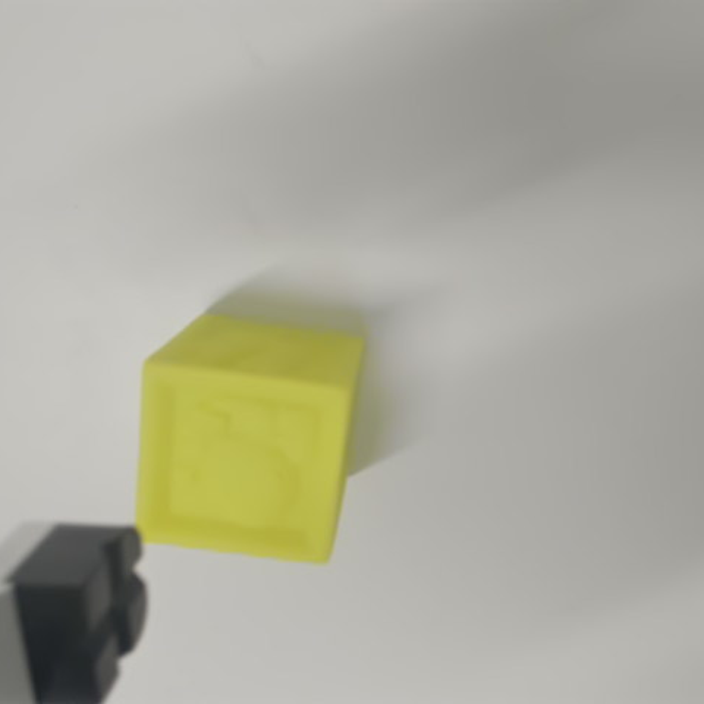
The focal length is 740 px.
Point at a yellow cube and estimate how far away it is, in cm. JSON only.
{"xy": [248, 402], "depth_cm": 20.2}
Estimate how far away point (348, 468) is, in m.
0.261
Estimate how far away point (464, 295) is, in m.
0.245
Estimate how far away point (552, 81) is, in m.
0.226
